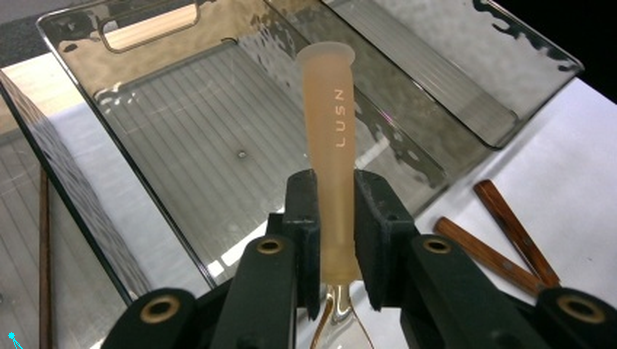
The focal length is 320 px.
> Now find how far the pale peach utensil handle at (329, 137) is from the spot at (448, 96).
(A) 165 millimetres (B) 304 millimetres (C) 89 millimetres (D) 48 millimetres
B
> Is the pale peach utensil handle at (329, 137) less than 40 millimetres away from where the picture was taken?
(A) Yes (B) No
B
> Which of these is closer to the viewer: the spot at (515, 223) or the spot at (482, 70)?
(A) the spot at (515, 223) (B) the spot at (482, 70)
A
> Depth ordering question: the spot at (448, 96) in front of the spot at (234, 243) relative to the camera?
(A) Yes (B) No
B
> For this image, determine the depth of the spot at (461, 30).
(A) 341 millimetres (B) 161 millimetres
A
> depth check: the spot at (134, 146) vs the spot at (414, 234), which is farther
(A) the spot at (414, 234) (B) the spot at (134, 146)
B
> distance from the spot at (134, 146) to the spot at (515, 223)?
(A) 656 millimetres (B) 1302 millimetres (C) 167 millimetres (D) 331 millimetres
D
